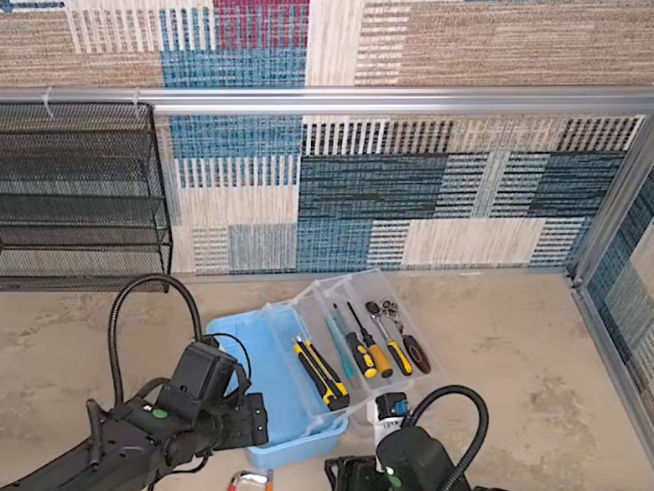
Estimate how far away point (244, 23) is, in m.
0.894
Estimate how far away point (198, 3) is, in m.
0.870
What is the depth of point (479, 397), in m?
0.695
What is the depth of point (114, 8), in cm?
87.0
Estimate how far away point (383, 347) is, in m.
0.970
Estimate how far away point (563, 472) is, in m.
0.968
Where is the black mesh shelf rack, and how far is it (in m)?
(38, 198), 1.125 m
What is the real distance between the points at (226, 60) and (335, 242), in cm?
42.2
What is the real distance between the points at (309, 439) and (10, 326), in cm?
60.1
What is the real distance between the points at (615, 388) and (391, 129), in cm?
57.4
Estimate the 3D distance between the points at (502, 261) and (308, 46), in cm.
60.0
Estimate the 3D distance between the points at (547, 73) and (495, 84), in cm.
7.7
